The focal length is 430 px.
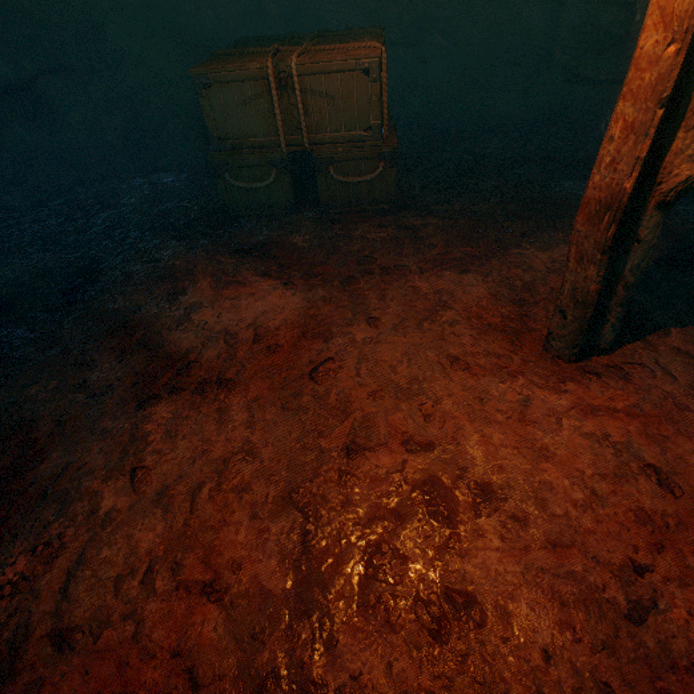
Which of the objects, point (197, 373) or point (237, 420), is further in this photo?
point (197, 373)

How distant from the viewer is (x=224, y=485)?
2649 mm

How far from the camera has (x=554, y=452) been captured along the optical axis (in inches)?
104

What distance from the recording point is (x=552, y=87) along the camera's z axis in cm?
683

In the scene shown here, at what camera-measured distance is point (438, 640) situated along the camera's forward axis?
2034 millimetres

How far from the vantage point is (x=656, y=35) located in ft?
6.34

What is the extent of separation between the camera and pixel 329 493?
258 cm

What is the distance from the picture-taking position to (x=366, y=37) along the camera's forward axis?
4.87m

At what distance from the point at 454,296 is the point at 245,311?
6.35 feet

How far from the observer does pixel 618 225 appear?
8.14ft

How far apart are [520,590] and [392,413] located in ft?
4.05

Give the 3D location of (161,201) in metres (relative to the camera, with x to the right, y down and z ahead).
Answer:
(-2.77, -2.17, 6.24)

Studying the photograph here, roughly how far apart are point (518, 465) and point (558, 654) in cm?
94

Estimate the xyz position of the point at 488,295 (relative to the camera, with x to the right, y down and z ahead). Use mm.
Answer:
(1304, -488, 3981)

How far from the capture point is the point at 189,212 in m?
5.93

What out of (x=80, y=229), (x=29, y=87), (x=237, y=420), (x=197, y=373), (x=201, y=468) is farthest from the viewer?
(x=29, y=87)

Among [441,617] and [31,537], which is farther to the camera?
[31,537]

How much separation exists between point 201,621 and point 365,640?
0.81 meters

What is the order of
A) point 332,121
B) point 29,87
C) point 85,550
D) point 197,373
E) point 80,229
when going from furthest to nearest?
point 29,87 → point 80,229 → point 332,121 → point 197,373 → point 85,550

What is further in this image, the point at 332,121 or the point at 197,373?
the point at 332,121

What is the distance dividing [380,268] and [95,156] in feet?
19.2

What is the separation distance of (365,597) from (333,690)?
1.29ft

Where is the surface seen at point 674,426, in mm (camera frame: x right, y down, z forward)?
(2054, 498, 2748)
